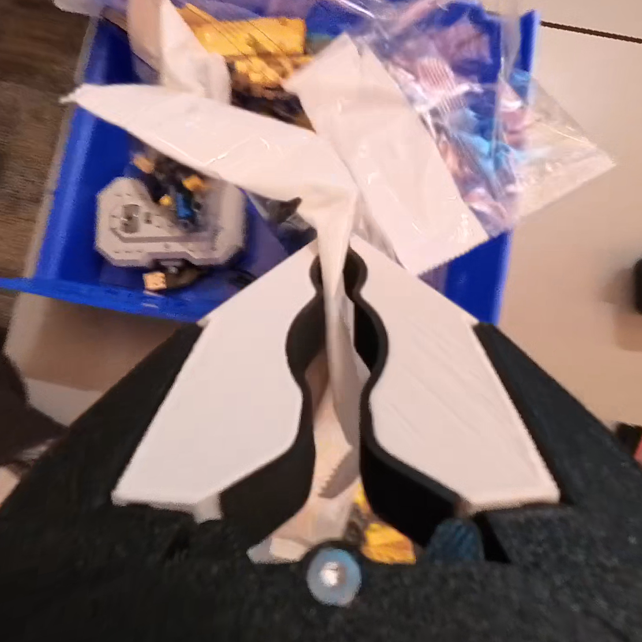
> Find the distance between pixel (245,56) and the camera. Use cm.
It's about 28.5 cm away.
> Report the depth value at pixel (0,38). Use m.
Around 1.136 m.
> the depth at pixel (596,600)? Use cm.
5.4 cm.
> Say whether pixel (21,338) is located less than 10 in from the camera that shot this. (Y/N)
N
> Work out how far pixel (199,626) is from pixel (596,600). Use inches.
1.7 in
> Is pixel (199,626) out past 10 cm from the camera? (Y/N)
N
